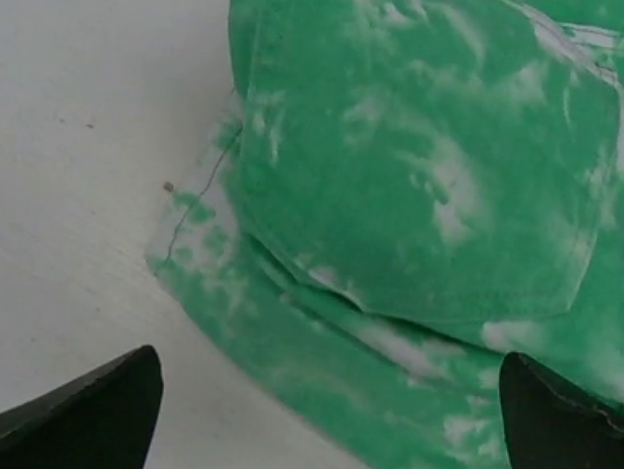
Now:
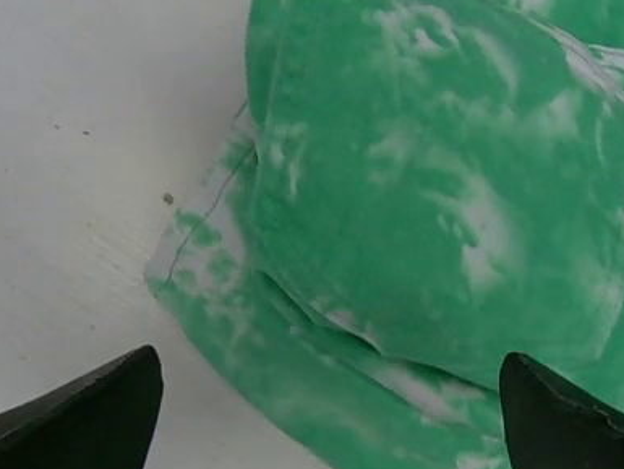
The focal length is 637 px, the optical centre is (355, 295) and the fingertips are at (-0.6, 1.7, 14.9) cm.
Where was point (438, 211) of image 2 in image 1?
[410, 170]
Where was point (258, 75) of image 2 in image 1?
[240, 50]
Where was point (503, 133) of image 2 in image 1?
[471, 99]
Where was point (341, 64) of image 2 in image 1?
[315, 35]
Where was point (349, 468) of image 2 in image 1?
[342, 434]
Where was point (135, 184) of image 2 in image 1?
[136, 172]
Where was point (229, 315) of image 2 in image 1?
[224, 288]
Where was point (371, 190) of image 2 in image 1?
[347, 151]
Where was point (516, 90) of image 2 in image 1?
[483, 59]
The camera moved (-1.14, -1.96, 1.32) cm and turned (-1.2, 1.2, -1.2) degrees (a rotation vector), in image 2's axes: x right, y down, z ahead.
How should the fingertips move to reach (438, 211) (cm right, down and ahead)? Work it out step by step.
Same point in image 1: (410, 170)
Lens distortion: small
Corrected for the turn = (410, 170) rotated by (1.2, -1.2, 1.2) degrees = (400, 157)
Parallax in y = 157 - 211 = -54 px
Pixels from centre = 157 - 295 = -138 px
Depth = (focal length * move down - pixels from centre * move ahead) / parallax = (637 * (-1.96) - (-138) * 1.32) / (-54) = (-1248.52 - (-182.16)) / (-54) = -1066.36 / (-54) = 19.7 cm
Right of the camera = (x - centre x) * depth / focal length = (438 - 355) * 19.7 / 637 = 2.6 cm
Down from the camera = (y - centre y) * depth / focal length = (211 - 295) * 19.7 / 637 = -2.6 cm
From the fingertips = (right, down, depth) - fingertips = (2.6, -2.6, 19.7) - (-0.6, 1.7, 14.9) = (3.2, -4.3, 4.8) cm
Would the fingertips close on that exact spot? no
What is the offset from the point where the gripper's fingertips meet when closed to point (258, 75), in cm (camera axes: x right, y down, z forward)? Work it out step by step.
Same point in image 1: (240, 50)
Lens distortion: small
Corrected for the turn = (240, 50) rotated by (1.2, -1.2, 1.2) degrees = (231, 31)
Parallax in y = 31 - 75 = -44 px
Pixels from centre = 31 - 295 = -264 px
Depth = (focal length * move down - pixels from centre * move ahead) / parallax = (637 * (-1.96) - (-264) * 1.32) / (-44) = (-1248.52 - (-348.48)) / (-44) = -900.04 / (-44) = 20.5 cm
Right of the camera = (x - centre x) * depth / focal length = (258 - 355) * 20.5 / 637 = -3.1 cm
Down from the camera = (y - centre y) * depth / focal length = (75 - 295) * 20.5 / 637 = -7.1 cm
From the fingertips = (right, down, depth) - fingertips = (-3.1, -7.1, 20.5) - (-0.6, 1.7, 14.9) = (-2.5, -8.8, 5.6) cm
Would the fingertips close on that exact spot? no
